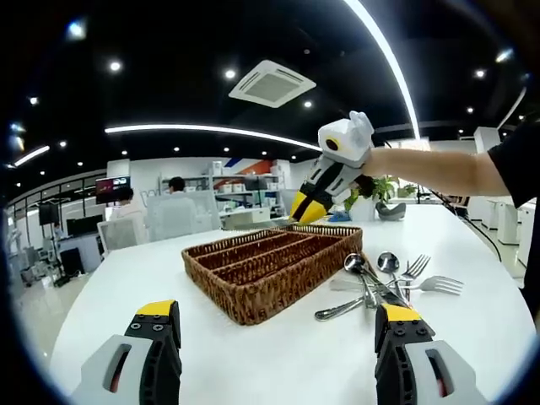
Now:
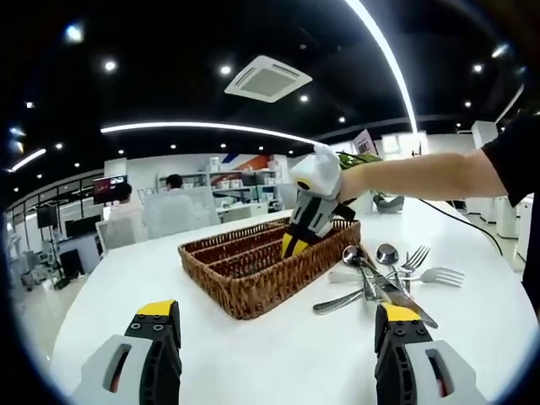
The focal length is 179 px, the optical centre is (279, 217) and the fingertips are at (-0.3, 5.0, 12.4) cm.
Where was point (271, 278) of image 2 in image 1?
[274, 285]
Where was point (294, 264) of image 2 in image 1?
[297, 272]
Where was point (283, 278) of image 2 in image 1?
[286, 285]
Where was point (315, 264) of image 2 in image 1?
[318, 271]
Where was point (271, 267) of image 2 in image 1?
[274, 275]
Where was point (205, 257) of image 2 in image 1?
[209, 263]
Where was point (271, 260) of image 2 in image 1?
[274, 266]
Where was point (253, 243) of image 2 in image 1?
[256, 249]
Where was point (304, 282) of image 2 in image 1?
[306, 289]
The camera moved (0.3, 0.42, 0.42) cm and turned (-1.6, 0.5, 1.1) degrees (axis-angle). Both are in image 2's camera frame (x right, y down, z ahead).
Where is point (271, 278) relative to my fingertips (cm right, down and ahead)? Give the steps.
Same point in image 1: (274, 285)
Lens distortion: small
Without the rotation = (274, 285) rotated by (1.6, -0.5, -1.1) degrees = (274, 279)
Shift in x = 274 - 271 = 3 px, too small to triangulate
Depth: about 18.8 cm
Right of the camera: about -0.9 cm
Down from the camera: about 6.8 cm
Offset = (right, down, depth) - fingertips = (-0.9, 6.8, 18.8) - (-0.3, 5.0, 12.4) = (-0.6, 1.8, 6.4) cm
Would the fingertips close on that exact spot? no
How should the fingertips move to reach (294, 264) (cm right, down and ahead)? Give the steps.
Same point in image 1: (297, 272)
Lens distortion: small
Without the rotation = (297, 272) rotated by (1.6, -0.5, -1.1) degrees = (296, 266)
Shift in x = 296 - 294 = 2 px, too small to triangulate
Depth: about 21.6 cm
Right of the camera: about 1.8 cm
Down from the camera: about 5.9 cm
Offset = (right, down, depth) - fingertips = (1.8, 5.9, 21.6) - (-0.3, 5.0, 12.4) = (2.1, 0.9, 9.2) cm
Would the fingertips close on that exact spot? no
